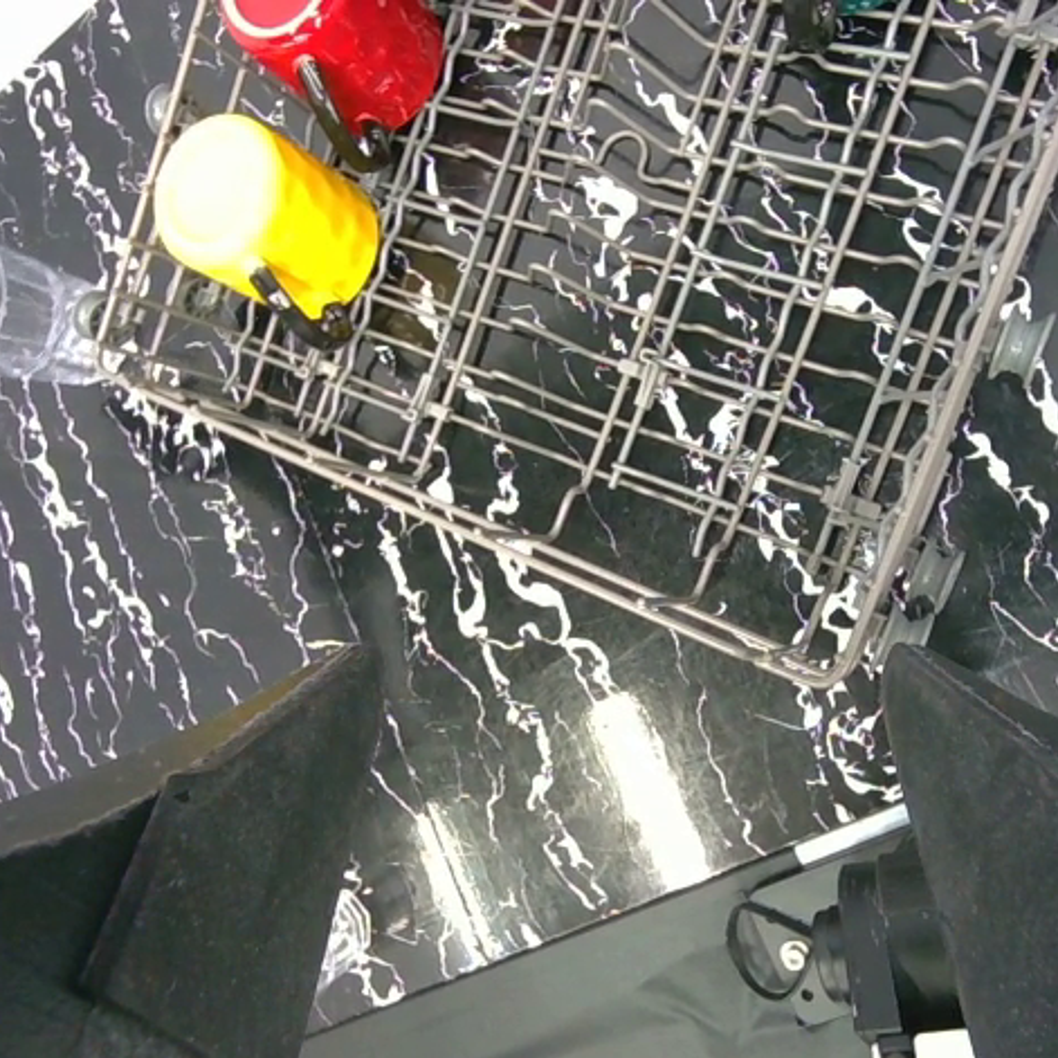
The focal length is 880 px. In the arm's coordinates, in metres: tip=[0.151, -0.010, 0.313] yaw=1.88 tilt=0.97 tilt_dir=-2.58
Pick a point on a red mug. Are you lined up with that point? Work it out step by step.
Red mug: pixel (365, 57)
Spot straight below the gripper: (844, 617)
Gap right in the image ≈ -0.236 m
Gap up in the image ≈ 0.298 m
Image right, in the arm's axes = (cos(yaw), sin(yaw)) = (cos(1.88), sin(1.88)) = (-0.304, 0.953)
Image up, in the arm's axes = (-sin(yaw), cos(yaw)) = (-0.953, -0.304)
Move = gap right × image right + gap up × image up = -0.236 × (-0.304, 0.953) + 0.298 × (-0.953, -0.304) = (-0.212, -0.315) m
Target = tip + move = (0.151, -0.010) + (-0.212, -0.315) = (-0.061, -0.325) m
Distance to move = √((-0.212)² + (-0.315)²) = 0.380 m
Lined up (within 0.02 m)? 0.380 ≥ 0.02, so no
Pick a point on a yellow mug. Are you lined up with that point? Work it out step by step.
Yellow mug: pixel (263, 219)
Spot straight below the gripper: (844, 617)
Gap right in the image ≈ -0.273 m
Gap up in the image ≈ 0.203 m
Image right, in the arm's axes = (cos(yaw), sin(yaw)) = (cos(1.88), sin(1.88)) = (-0.304, 0.953)
Image up, in the arm's axes = (-sin(yaw), cos(yaw)) = (-0.953, -0.304)
Move = gap right × image right + gap up × image up = -0.273 × (-0.304, 0.953) + 0.203 × (-0.953, -0.304) = (-0.110, -0.322) m
Target = tip + move = (0.151, -0.010) + (-0.110, -0.322) = (0.041, -0.332) m
Distance to move = √((-0.110)² + (-0.322)²) = 0.340 m
Lined up (within 0.02 m)? 0.340 ≥ 0.02, so no
